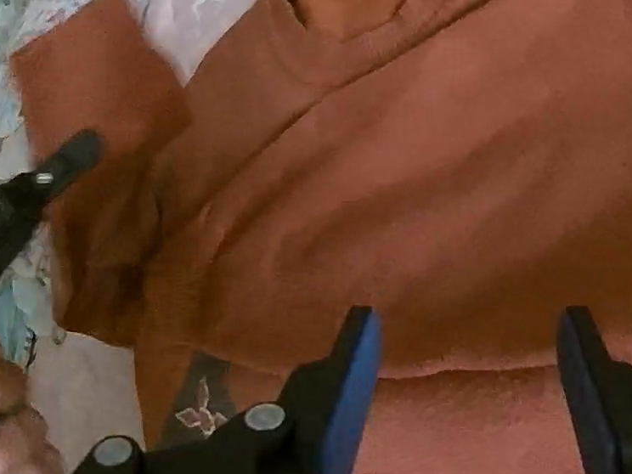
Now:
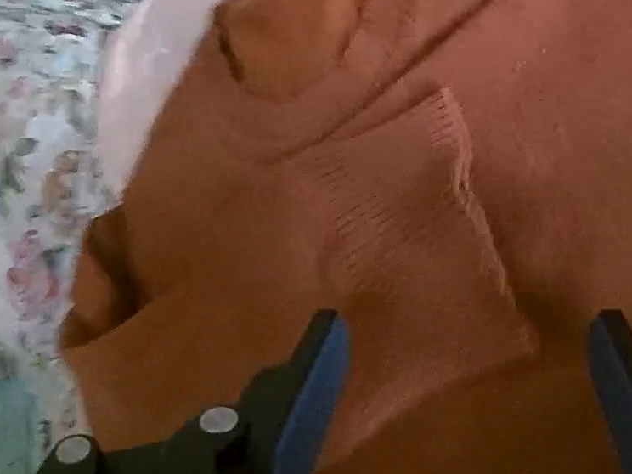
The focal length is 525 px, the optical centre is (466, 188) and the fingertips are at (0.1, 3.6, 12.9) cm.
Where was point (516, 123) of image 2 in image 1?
[523, 65]
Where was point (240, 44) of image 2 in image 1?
out of view
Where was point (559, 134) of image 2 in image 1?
[553, 74]
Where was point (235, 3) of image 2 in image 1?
out of view
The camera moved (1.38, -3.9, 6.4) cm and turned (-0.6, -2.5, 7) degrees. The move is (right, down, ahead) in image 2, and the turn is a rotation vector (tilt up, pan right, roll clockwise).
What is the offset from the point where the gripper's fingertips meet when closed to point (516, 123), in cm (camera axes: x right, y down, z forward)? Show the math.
Same point in image 1: (523, 65)
Lens distortion: small
Without the rotation = (523, 65) rotated by (0.6, 2.5, -7) degrees = (531, 51)
Disparity in y = 51 - 123 = -72 px
Pixels from centre = 51 - 188 = -137 px
Depth = (focal length * move down - pixels from centre * move ahead) / disparity = (525 * (-3.9) - (-137) * 6.4) / (-72) = (-2047.5 - (-876.8)) / (-72) = -1170.7 / (-72) = 16.3 cm
Right of the camera = (x - centre x) * depth / focal length = (516 - 466) * 16.3 / 525 = 1.6 cm
Down from the camera = (y - centre y) * depth / focal length = (123 - 188) * 16.3 / 525 = -2.0 cm
From the fingertips = (right, down, depth) - fingertips = (1.6, -2.0, 16.3) - (0.1, 3.6, 12.9) = (1.5, -5.6, 3.4) cm
Is that point where the fingertips would close? no
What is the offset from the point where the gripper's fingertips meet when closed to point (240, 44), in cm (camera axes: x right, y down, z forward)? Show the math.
Same point in image 1: out of view, so can't triangulate
Depth ~ 24.4 cm
Right of the camera ~ -11.6 cm
Down from the camera ~ -7.4 cm
From the fingertips = (right, down, depth) - fingertips = (-11.6, -7.4, 24.4) - (0.1, 3.6, 12.9) = (-11.7, -11.0, 11.5) cm
Is that point where the fingertips would close? no
